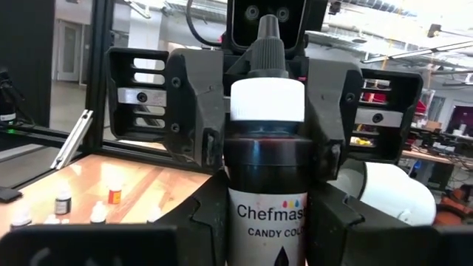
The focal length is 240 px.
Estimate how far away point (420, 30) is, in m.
3.85
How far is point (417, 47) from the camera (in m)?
4.16
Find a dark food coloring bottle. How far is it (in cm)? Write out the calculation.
Pixel: (268, 154)
Endpoints: (225, 140), (310, 140)
Apparent size = 310 - 225 = 85 px
Actual size: about 2.9 cm
Depth = focal length * actual size / apparent size = 240 * 2.9 / 85 = 8.2 cm
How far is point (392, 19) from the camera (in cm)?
374.8
